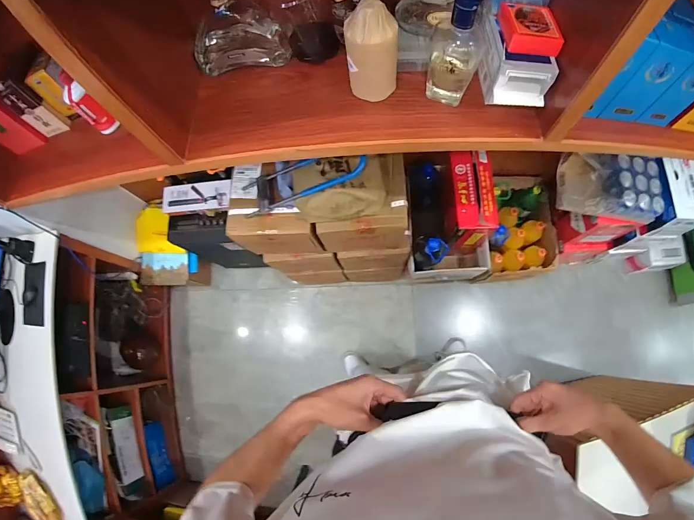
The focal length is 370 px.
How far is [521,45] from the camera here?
406 mm

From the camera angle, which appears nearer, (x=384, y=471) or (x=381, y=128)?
(x=384, y=471)

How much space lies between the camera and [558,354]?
1558 millimetres

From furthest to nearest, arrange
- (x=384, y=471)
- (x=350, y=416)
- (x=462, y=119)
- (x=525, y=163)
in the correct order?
1. (x=525, y=163)
2. (x=462, y=119)
3. (x=350, y=416)
4. (x=384, y=471)

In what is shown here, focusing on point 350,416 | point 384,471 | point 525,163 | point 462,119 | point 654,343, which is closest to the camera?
point 384,471

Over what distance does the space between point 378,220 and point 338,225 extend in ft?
0.311

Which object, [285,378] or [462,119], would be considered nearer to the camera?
[462,119]

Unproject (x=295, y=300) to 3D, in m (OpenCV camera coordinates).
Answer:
(-0.230, 0.178, 1.605)

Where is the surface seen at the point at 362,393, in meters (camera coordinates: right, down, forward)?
(0.016, 0.165, 0.431)

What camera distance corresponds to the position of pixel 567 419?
0.348 metres

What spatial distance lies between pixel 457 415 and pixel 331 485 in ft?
0.559

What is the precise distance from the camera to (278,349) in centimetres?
154.3

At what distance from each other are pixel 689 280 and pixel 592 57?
1.559 m

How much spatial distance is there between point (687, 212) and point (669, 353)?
45.17 inches

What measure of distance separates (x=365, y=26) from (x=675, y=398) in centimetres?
121.4

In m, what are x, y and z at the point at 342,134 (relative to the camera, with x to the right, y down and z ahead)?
(-0.012, -0.215, 0.605)

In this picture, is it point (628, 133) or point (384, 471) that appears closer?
point (384, 471)

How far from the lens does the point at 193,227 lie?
1.162 meters

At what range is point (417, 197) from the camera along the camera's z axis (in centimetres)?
127.8

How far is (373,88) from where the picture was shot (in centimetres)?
52.3

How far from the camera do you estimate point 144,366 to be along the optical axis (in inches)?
54.35

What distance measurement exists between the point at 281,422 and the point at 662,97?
79.3 cm

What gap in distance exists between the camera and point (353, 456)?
1.075ft
